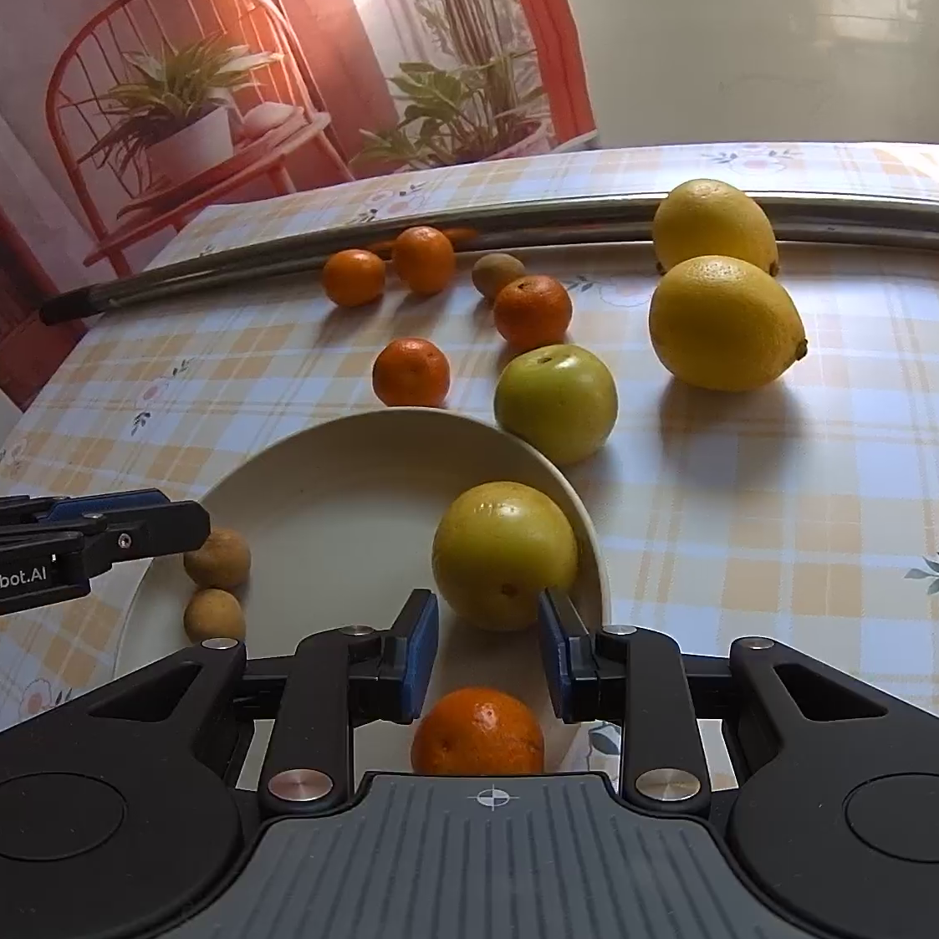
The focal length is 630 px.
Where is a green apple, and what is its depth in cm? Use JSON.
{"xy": [558, 394], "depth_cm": 22.7}
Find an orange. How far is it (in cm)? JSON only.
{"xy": [410, 375], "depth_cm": 27.9}
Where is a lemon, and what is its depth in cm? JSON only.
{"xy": [725, 329], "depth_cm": 21.5}
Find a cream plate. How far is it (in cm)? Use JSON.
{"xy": [339, 507], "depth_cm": 26.6}
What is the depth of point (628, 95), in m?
1.198
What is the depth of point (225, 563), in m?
0.240
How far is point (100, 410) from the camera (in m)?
0.408
